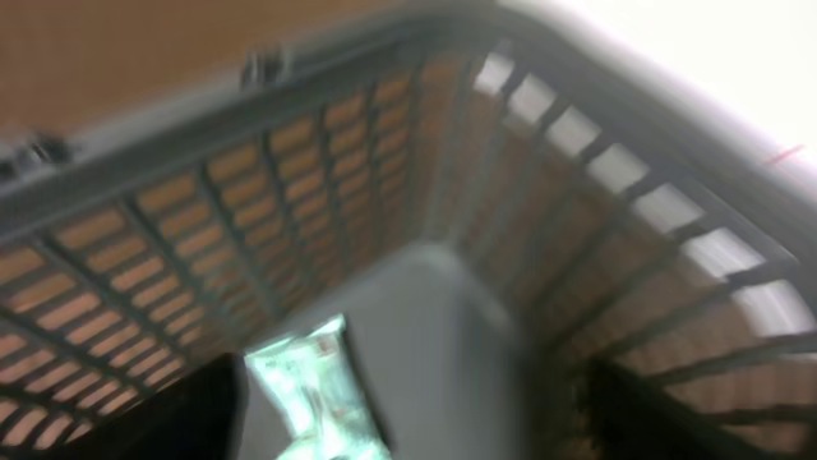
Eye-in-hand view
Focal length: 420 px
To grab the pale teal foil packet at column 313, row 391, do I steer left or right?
Left.
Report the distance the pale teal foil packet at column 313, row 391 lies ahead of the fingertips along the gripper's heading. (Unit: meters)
0.186 meters.
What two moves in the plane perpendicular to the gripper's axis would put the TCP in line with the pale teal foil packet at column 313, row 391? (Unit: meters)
0.084 meters to the left, 0.207 meters down.
